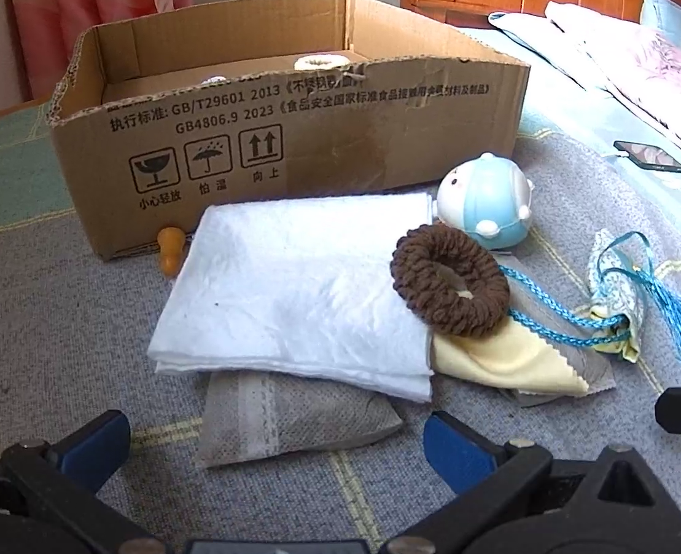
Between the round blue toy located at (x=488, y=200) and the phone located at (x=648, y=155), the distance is 66.9 cm.
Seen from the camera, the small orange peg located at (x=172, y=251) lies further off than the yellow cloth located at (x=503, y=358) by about 4.1 cm.
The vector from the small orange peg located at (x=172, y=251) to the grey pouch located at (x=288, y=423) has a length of 10.1 cm.
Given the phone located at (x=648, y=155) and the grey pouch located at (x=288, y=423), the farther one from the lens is the phone.
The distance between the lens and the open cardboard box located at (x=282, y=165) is 20.8 cm.
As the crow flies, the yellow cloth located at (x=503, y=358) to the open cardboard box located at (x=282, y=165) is 12.8 cm.
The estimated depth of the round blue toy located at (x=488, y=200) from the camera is 19.9 cm.
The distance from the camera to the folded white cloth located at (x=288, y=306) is 15.2 cm.
